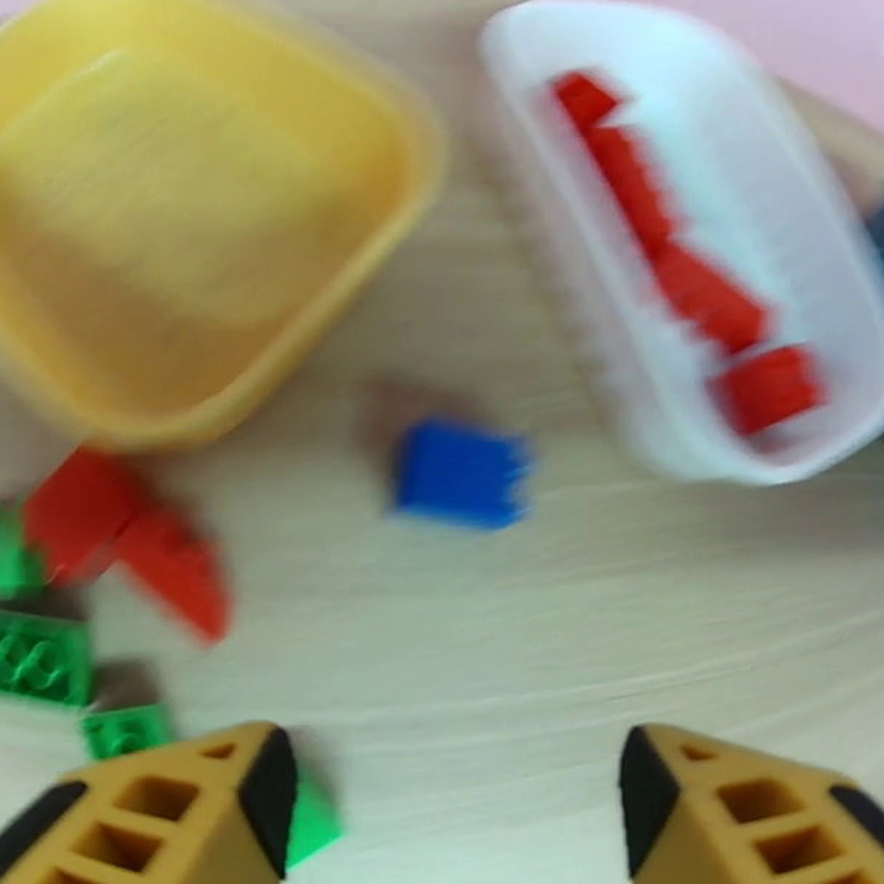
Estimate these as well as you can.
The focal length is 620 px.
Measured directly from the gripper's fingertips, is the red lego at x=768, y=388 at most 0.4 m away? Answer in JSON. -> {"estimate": true}
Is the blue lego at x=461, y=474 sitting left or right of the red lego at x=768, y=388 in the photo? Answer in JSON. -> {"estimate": "left"}
